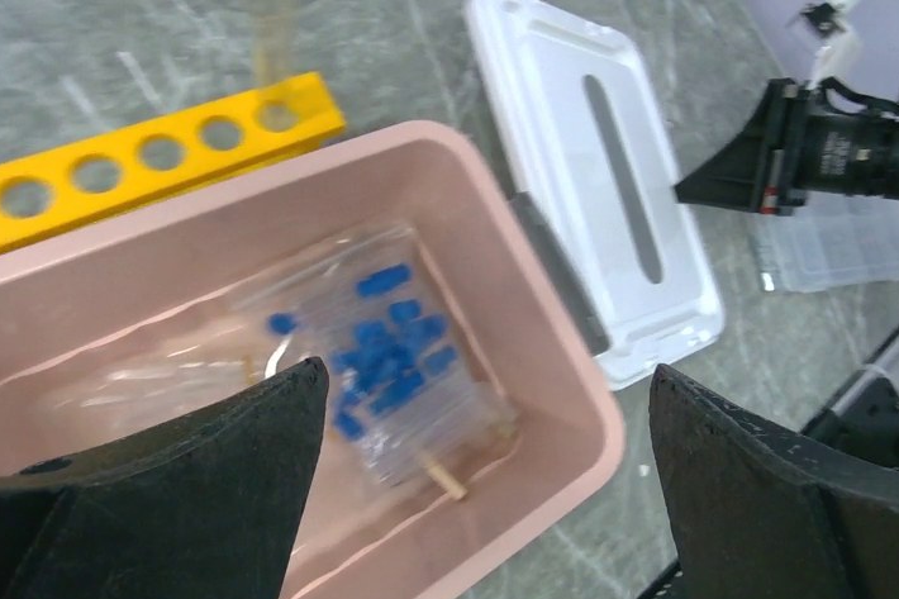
How far would my fingertips travel in a straight line to get to the tan wooden clamp at column 450, row 478 in centimetres? No need to be exact.
The gap between the jaw tips and the tan wooden clamp at column 450, row 478 is about 21 centimetres.
Is the pink bin at column 165, row 272 within a radius of 9 centimetres around the gripper fingertips? Answer yes or no.
No
With 26 centimetres more along my pointing direction, would I still be short of the yellow test-tube rack at column 138, row 152? Answer yes or no.
No
Does the yellow test-tube rack at column 138, row 152 appear on the right-hand side relative to the gripper? Answer yes or no.
No
